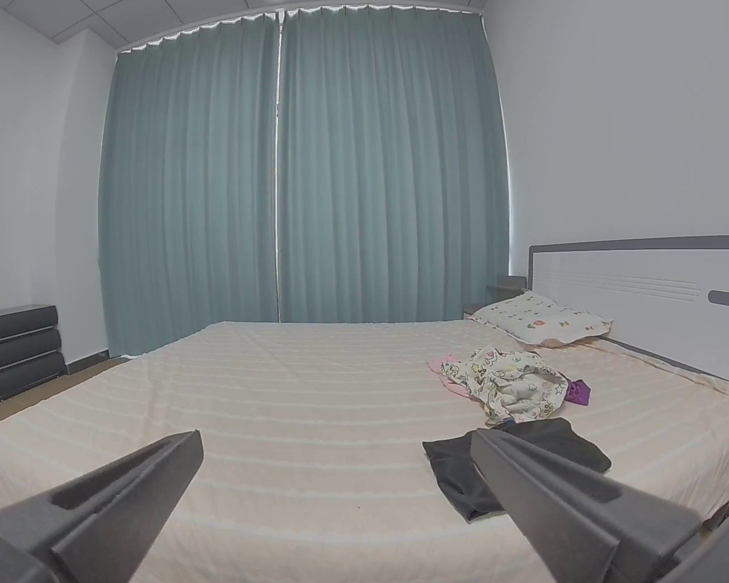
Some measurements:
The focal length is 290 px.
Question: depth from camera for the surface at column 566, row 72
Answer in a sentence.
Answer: From the lens, the surface at column 566, row 72 is about 118 centimeters away.

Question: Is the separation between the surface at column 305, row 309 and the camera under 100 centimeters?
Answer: No

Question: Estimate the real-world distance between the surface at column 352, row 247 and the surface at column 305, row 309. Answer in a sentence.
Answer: The segment joining the surface at column 352, row 247 and the surface at column 305, row 309 has a length of 55 centimeters.

